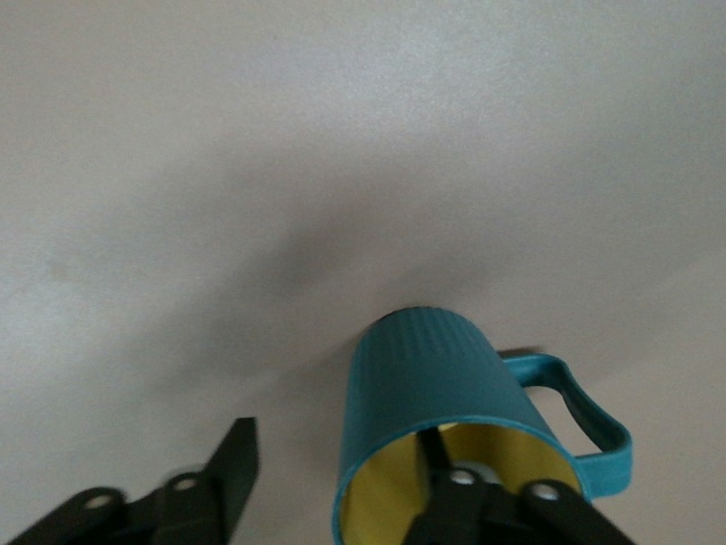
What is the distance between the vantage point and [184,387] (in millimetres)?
229

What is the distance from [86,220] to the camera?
7.93 inches

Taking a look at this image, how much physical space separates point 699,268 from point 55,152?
305 millimetres

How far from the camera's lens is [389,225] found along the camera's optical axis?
0.669 ft

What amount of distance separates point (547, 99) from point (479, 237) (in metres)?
0.07

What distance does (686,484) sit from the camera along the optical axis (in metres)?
0.25

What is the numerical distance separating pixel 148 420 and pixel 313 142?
0.17 m

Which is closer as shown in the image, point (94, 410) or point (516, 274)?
point (516, 274)

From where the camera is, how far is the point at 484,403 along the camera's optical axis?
0.14m

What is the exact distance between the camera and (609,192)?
0.20m

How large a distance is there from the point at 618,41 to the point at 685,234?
0.10m

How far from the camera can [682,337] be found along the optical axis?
0.22 m

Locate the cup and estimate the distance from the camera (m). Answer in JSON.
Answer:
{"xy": [431, 363], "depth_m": 0.164}

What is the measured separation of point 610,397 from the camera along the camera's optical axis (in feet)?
0.77

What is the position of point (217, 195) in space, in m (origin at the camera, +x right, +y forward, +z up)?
(-0.067, 0.199, 0.036)

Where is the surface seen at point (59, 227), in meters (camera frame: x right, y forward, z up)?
(-0.142, 0.202, 0.022)

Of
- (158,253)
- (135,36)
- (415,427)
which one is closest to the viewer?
(415,427)

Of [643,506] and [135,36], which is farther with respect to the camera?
[643,506]
